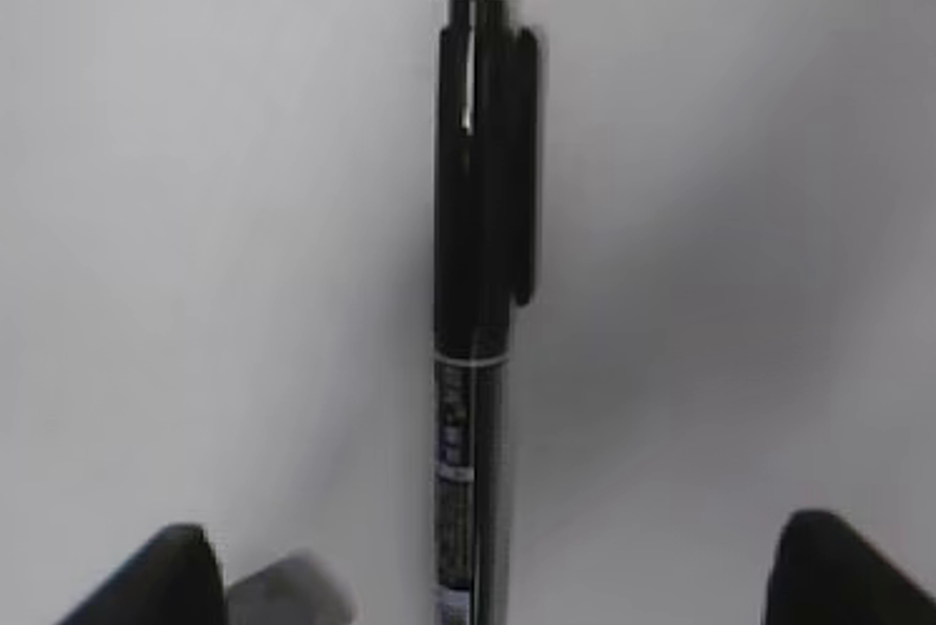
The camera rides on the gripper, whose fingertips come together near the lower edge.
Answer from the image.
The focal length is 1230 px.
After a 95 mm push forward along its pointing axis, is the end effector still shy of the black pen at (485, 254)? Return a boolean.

false

